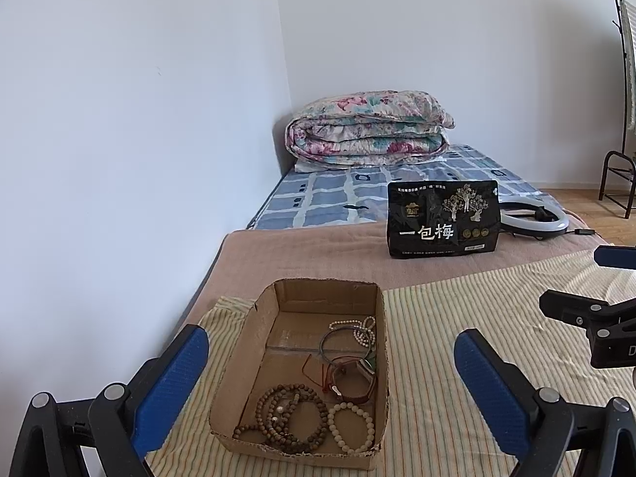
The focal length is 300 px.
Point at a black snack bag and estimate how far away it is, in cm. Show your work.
Location: (442, 226)
Edge pixels: (441, 180), (445, 256)
Apparent span = √((445 − 441)² + (256 − 180)²) = 76 px
True span ≈ 15.1 cm
Depth = focal length × true span ÷ apparent span = 300 × 15.1 ÷ 76 = 59.6 cm
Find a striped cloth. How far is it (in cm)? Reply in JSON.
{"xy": [450, 425], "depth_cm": 27.8}
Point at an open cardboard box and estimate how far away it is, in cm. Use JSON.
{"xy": [239, 366], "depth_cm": 33.6}
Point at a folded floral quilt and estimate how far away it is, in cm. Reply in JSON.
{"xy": [366, 129], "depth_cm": 123.0}
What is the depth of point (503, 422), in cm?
6.9
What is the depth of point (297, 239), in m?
0.713
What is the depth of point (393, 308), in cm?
47.1
